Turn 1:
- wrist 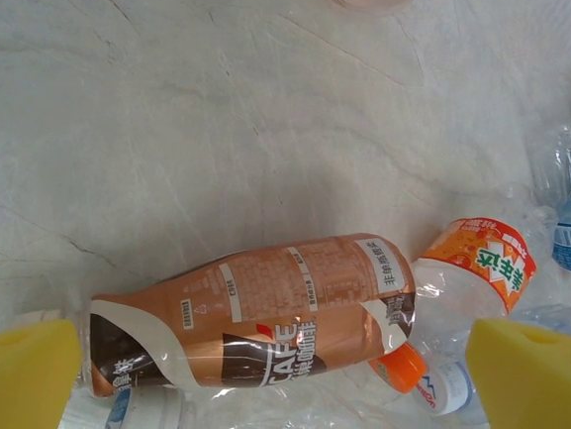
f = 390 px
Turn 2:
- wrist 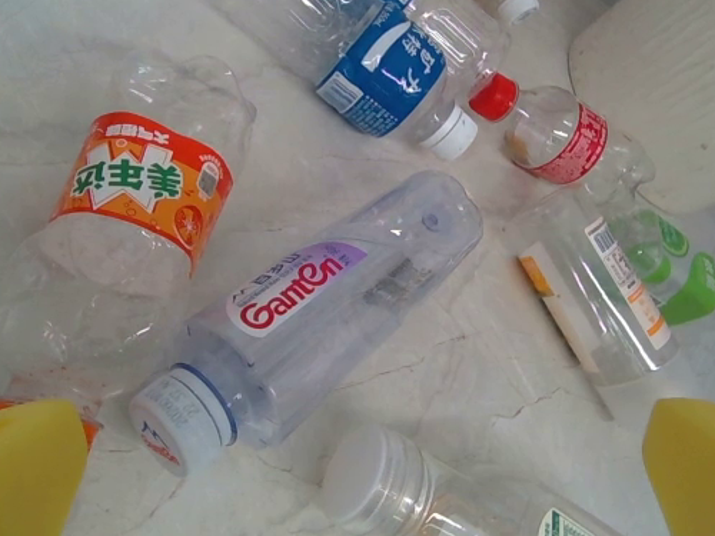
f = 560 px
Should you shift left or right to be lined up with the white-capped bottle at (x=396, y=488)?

right

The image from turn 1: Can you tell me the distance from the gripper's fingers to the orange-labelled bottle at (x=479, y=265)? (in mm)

174

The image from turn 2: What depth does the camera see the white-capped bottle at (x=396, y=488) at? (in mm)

202

